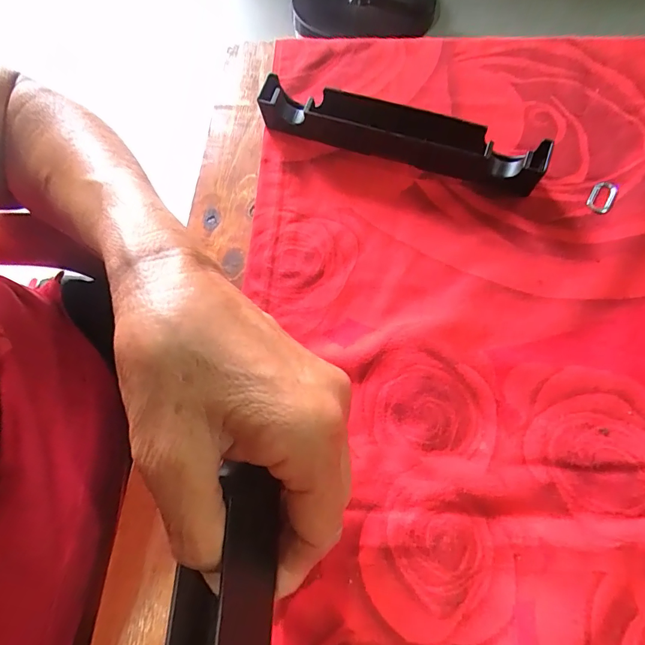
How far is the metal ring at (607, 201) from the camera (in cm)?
28.2
